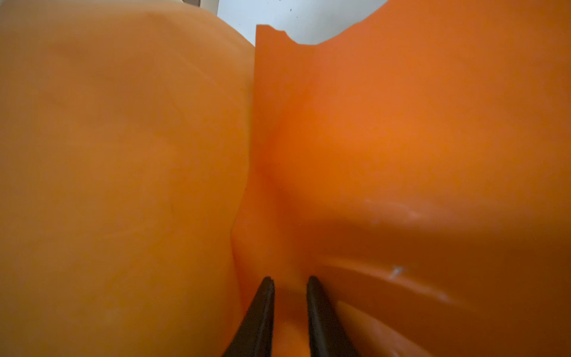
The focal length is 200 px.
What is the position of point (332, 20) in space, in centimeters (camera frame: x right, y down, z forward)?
(4.0, -14.2, 19.8)

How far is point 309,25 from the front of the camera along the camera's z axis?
22.6 centimetres

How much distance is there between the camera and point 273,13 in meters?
0.290

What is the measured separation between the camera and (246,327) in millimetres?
64

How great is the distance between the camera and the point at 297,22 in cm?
24.4

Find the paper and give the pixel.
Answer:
[401, 139]

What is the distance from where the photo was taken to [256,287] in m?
0.134

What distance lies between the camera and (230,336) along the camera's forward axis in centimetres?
13.0

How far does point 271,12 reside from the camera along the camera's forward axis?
296 mm

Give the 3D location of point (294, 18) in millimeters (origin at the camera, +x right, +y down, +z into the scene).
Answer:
(3, -183, 250)

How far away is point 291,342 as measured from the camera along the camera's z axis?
124mm
